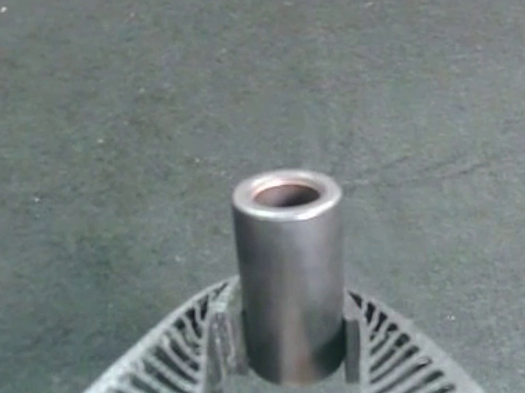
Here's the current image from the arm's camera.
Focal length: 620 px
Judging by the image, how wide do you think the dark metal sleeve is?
Maybe 2cm.
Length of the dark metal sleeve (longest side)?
Maybe 4cm.
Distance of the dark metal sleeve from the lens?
Approximately 11cm.
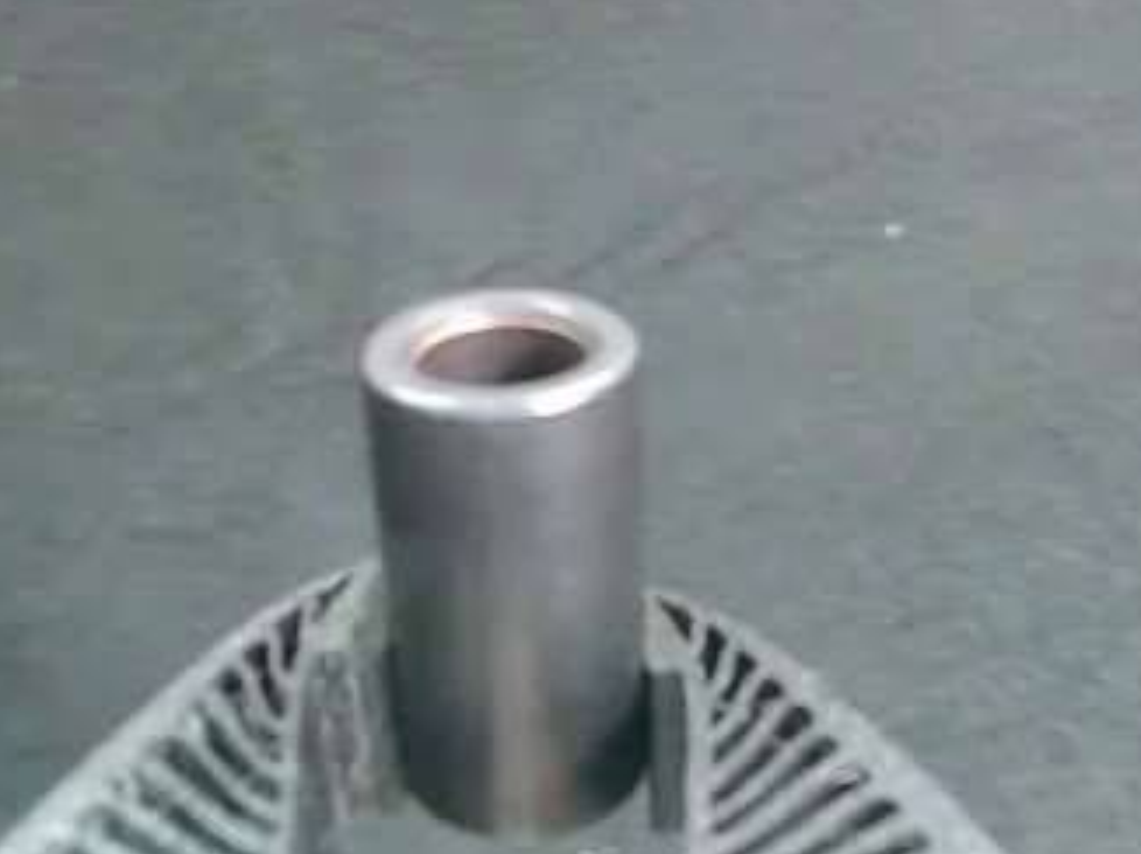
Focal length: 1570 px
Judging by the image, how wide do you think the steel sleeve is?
Maybe 2cm.
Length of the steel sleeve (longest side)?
Maybe 4cm.
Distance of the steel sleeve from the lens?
Approximately 11cm.
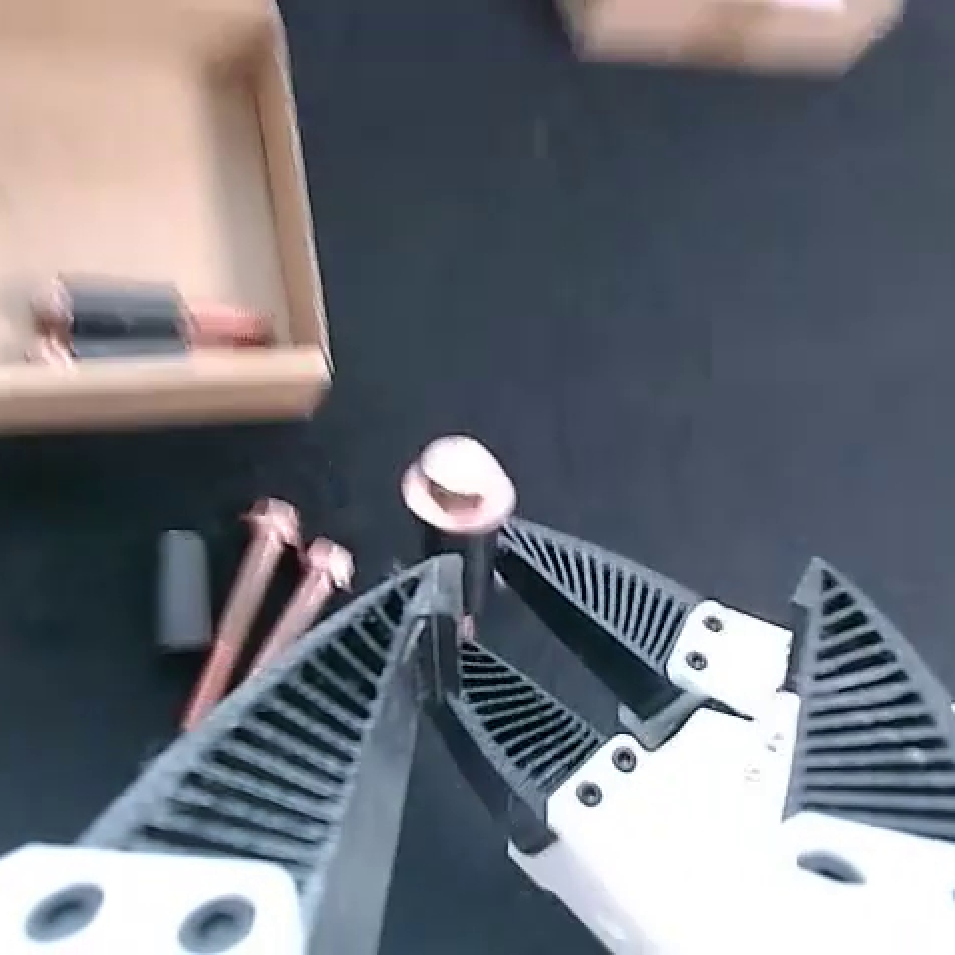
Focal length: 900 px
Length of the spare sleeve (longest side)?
Maybe 4cm.
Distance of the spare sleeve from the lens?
Approximately 29cm.
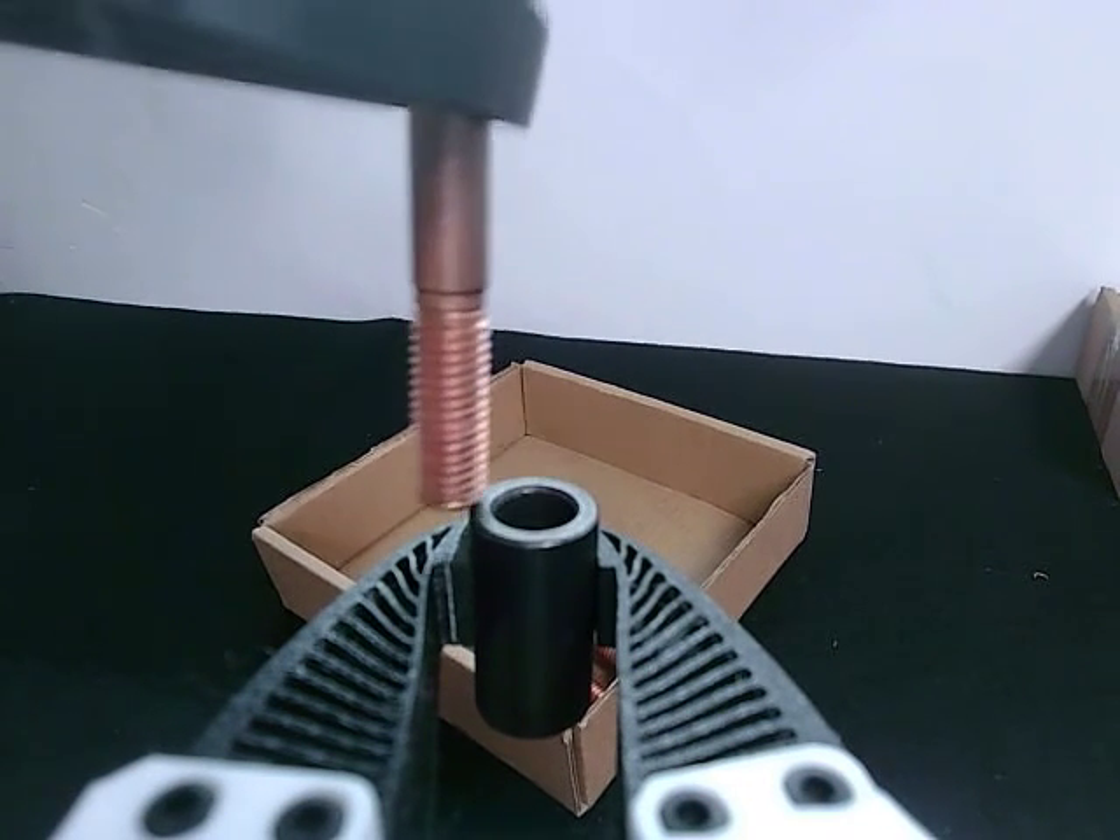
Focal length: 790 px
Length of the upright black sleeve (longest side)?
Maybe 4cm.
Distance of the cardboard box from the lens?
Approximately 39cm.
